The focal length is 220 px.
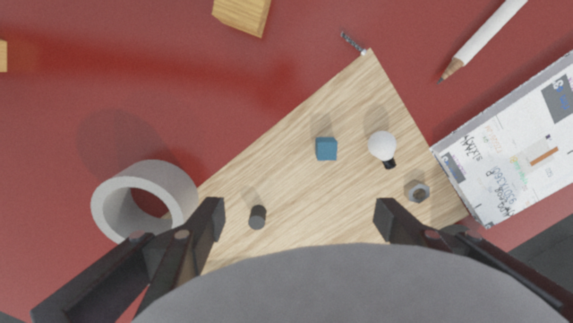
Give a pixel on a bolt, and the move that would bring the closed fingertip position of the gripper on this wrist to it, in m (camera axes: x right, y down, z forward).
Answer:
(354,44), offset (0.062, -0.142, 0.116)

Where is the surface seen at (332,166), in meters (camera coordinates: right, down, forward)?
(0.058, 0.006, 0.281)

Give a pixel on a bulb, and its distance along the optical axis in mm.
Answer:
(383,148), 242 mm

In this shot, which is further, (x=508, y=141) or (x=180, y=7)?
(x=508, y=141)

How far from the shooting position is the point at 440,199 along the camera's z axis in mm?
301

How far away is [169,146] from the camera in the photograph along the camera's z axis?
0.271m

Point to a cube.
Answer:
(326,148)

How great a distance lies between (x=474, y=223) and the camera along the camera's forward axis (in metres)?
0.317

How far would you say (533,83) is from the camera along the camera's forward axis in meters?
0.239

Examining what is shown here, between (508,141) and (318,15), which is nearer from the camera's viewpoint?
(318,15)

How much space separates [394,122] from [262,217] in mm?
195

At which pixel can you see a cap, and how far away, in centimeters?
[257, 217], 27.9 centimeters

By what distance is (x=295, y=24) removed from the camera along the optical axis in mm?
224

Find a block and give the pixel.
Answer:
[243, 14]

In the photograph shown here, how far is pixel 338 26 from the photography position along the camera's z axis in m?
0.225

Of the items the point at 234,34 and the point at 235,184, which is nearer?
the point at 234,34

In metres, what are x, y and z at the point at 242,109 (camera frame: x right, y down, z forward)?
(-0.051, -0.059, 0.255)

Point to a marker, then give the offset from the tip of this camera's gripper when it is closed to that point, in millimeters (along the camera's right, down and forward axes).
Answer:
(483, 36), offset (185, -145, 107)

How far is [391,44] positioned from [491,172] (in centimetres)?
19.3

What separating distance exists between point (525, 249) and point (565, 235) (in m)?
0.222

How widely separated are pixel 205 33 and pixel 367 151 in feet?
0.725

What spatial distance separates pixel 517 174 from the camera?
26.6cm

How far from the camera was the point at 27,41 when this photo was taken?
0.228m
